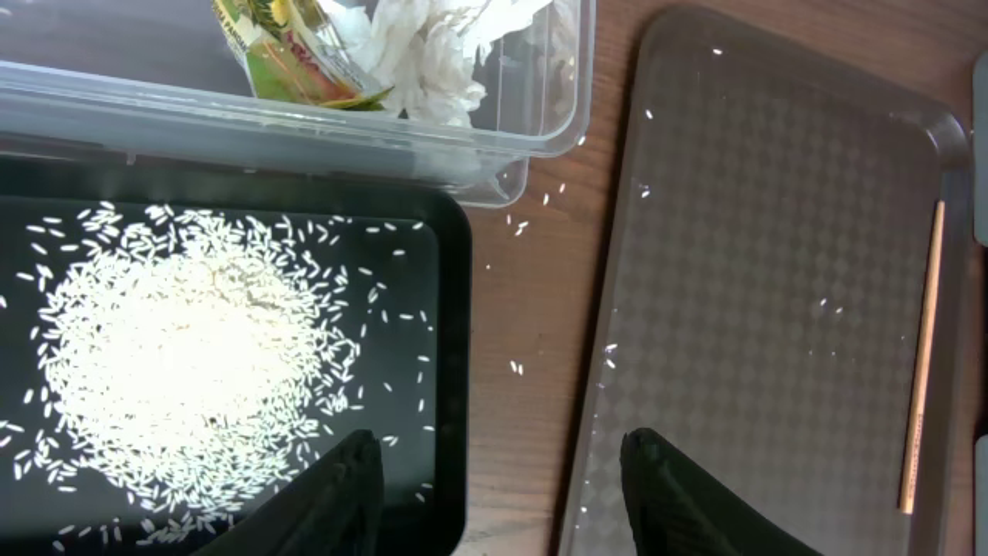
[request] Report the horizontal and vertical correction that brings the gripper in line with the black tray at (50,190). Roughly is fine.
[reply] left by 0.21 metres, up by 0.01 metres
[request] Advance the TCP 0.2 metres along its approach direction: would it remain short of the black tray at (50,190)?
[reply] no
